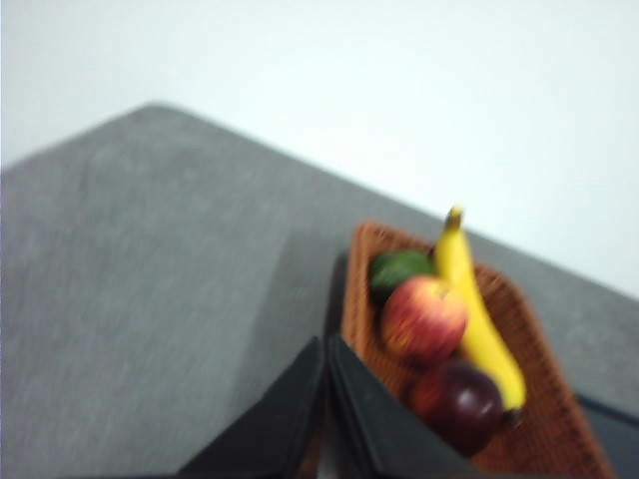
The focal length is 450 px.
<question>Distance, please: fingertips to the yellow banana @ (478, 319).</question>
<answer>Approximately 12.8 inches</answer>
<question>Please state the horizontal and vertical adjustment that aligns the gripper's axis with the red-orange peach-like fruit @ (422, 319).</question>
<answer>3.0 inches to the right, then 4.5 inches down</answer>
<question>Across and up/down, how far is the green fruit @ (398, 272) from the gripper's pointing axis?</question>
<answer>2.6 inches to the right, then 4.2 inches down</answer>
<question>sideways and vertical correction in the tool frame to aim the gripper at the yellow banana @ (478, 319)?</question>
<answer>5.4 inches to the right, then 5.6 inches down</answer>
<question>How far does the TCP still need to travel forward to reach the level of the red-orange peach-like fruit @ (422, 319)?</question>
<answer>Approximately 8.3 inches</answer>
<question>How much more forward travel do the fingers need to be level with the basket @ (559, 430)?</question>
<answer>Approximately 6.4 inches</answer>
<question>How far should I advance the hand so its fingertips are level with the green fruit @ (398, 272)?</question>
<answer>Approximately 11.0 inches</answer>
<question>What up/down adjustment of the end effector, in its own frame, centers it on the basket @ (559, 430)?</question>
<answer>7.1 inches down</answer>
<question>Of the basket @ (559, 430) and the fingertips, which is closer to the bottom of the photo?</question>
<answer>The basket @ (559, 430)</answer>
